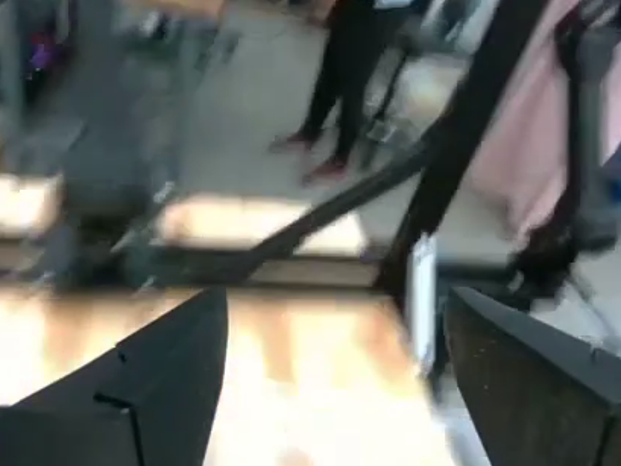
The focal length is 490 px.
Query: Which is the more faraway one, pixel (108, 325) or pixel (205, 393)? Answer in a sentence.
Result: Of the pair pixel (108, 325) and pixel (205, 393), the one farther out is pixel (108, 325).
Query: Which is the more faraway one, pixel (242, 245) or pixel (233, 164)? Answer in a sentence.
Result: Of the pair pixel (242, 245) and pixel (233, 164), the one farther out is pixel (233, 164).
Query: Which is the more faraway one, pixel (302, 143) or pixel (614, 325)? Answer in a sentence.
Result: Of the pair pixel (302, 143) and pixel (614, 325), the one farther out is pixel (302, 143).
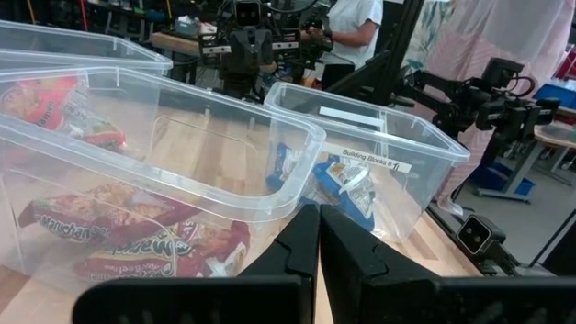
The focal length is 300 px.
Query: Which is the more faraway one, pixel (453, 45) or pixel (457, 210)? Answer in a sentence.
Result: Of the pair pixel (453, 45) and pixel (457, 210), the one farther out is pixel (453, 45).
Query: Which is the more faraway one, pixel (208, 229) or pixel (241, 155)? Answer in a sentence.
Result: Of the pair pixel (208, 229) and pixel (241, 155), the one farther out is pixel (241, 155).
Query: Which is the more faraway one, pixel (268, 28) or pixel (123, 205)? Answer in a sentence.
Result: Of the pair pixel (268, 28) and pixel (123, 205), the one farther out is pixel (268, 28).
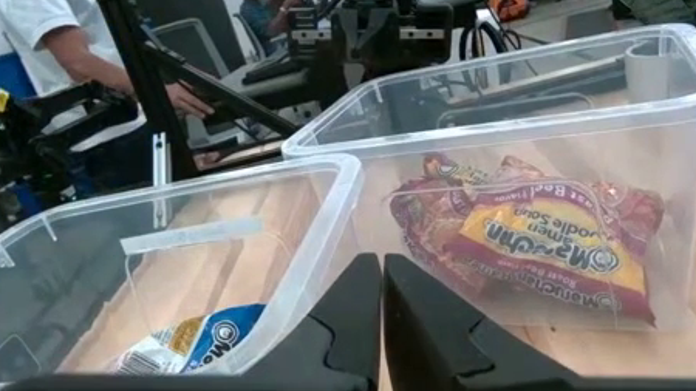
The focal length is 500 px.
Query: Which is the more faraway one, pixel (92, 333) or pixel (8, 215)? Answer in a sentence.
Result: Of the pair pixel (92, 333) and pixel (8, 215), the one farther out is pixel (8, 215).
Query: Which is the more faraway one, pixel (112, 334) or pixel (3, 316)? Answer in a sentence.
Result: Of the pair pixel (112, 334) and pixel (3, 316), the one farther out is pixel (112, 334).
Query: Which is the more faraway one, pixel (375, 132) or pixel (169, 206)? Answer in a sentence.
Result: Of the pair pixel (375, 132) and pixel (169, 206), the one farther out is pixel (375, 132).
